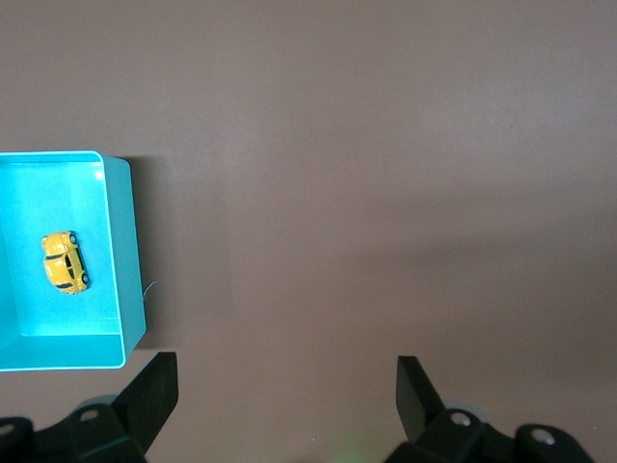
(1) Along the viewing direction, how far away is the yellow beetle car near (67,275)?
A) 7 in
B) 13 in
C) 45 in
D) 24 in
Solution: D)
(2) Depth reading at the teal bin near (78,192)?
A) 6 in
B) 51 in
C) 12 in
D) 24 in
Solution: D)
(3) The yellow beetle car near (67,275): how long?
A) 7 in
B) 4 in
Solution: B)
